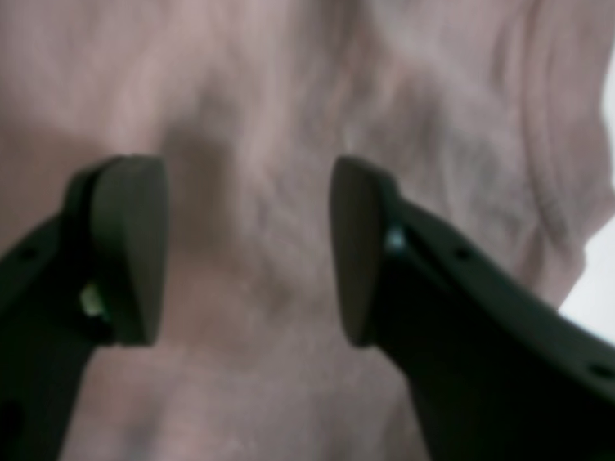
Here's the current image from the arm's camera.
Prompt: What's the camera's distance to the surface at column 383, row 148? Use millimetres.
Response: around 190mm

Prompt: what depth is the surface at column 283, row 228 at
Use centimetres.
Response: around 18.7cm

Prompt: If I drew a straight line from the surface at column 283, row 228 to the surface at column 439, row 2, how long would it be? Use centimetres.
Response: around 11.4cm

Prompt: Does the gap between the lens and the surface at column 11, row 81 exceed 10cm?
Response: yes

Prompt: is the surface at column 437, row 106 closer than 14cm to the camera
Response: no

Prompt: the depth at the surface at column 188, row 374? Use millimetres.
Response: around 192mm

